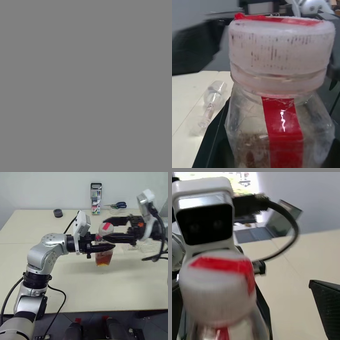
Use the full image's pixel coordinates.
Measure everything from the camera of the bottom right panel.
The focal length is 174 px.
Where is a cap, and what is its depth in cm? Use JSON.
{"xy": [218, 276], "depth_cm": 8.3}
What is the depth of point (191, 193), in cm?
11.9
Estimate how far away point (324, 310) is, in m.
0.087
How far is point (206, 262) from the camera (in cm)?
9.0
